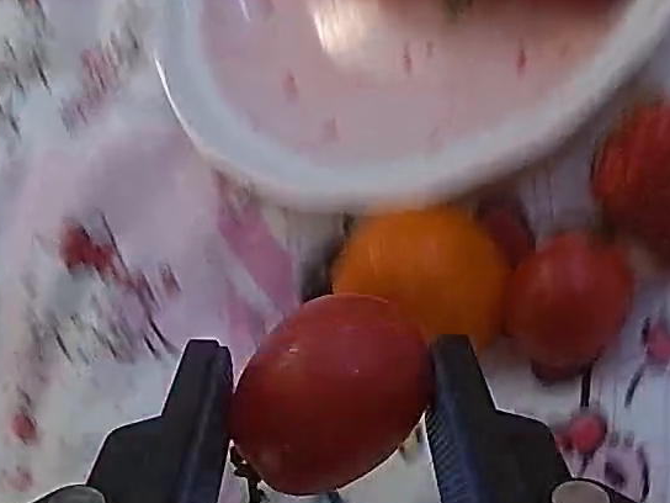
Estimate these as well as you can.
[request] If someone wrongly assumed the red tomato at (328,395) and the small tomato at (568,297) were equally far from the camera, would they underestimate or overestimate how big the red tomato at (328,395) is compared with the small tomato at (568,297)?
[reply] overestimate
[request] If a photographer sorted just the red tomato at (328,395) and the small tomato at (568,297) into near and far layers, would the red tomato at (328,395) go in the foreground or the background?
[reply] the foreground
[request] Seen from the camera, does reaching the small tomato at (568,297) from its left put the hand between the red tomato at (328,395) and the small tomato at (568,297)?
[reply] yes
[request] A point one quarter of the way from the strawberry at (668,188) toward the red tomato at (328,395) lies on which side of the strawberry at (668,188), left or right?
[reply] left
